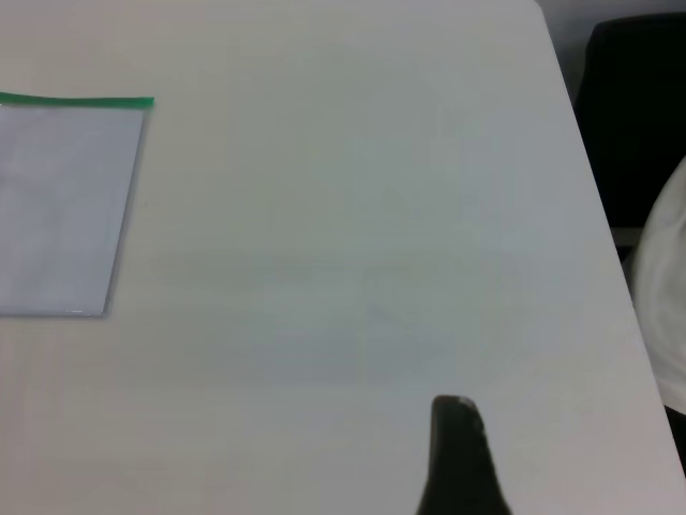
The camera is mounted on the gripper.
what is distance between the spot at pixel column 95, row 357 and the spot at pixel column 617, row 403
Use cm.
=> 33.4 cm
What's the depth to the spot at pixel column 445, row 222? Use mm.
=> 489 mm
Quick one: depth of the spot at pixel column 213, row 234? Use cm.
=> 47.8 cm
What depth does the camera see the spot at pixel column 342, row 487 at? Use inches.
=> 15.0 in
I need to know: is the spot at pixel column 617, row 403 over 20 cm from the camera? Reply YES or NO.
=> YES
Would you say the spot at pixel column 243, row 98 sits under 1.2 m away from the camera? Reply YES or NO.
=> YES
